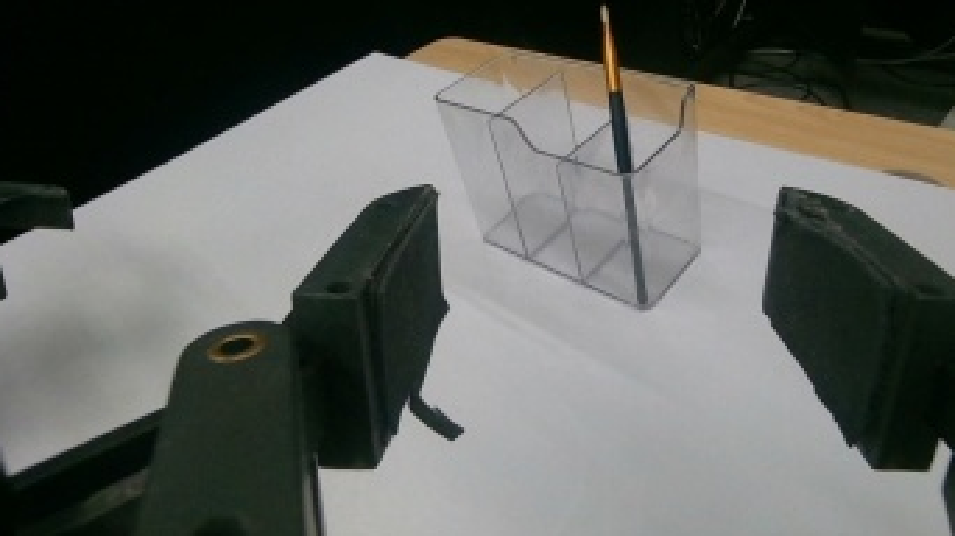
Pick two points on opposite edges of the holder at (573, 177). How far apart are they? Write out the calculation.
True size ≈ 15.1 cm
Edge pixels: (535, 56), (659, 300)
Size in pixels = √((659 - 535)² + (300 - 56)²) = 274 px
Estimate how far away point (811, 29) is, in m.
1.789
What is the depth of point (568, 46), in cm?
164.1
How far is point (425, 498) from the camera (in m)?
0.258
